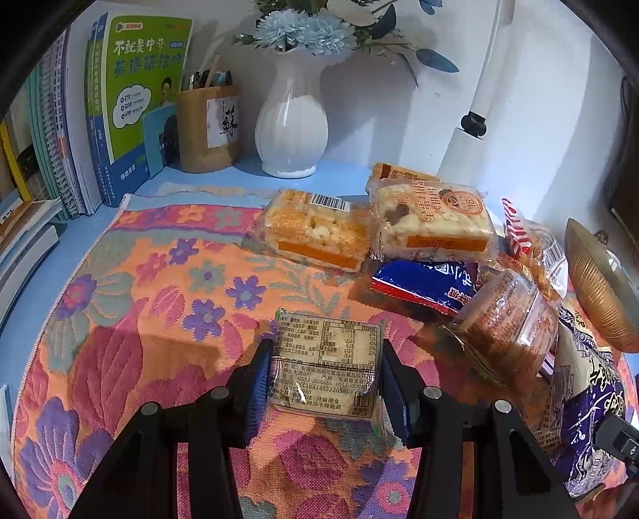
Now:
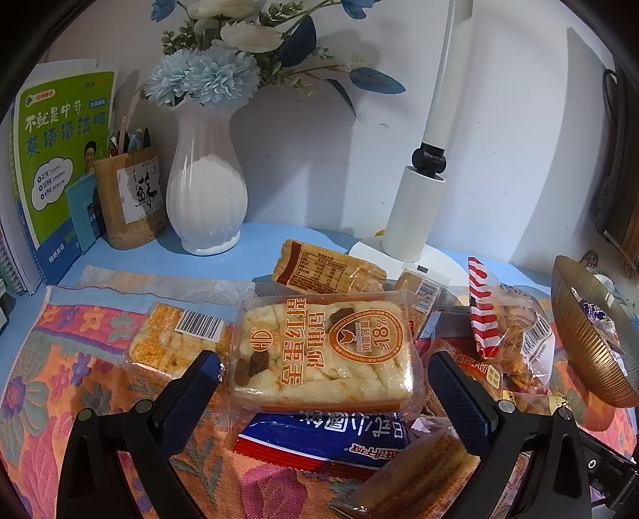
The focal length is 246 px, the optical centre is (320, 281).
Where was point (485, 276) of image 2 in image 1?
[515, 211]
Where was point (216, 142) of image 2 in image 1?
[312, 86]
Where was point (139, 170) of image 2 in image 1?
[227, 102]
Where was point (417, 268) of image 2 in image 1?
hidden
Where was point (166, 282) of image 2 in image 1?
[258, 194]
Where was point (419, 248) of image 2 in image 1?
hidden
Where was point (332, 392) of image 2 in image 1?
[452, 227]
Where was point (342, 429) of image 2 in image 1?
[446, 272]
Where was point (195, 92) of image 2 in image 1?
[310, 43]
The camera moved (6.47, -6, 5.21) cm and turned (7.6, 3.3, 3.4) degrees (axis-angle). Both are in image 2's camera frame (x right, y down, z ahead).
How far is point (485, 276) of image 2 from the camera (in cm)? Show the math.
In image 1: (515, 211)
Lens distortion: too large to triangulate
Depth: about 18.3 cm
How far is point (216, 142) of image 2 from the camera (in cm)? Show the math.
In image 1: (312, 86)
Lens distortion: too large to triangulate
Depth: about 19.3 cm
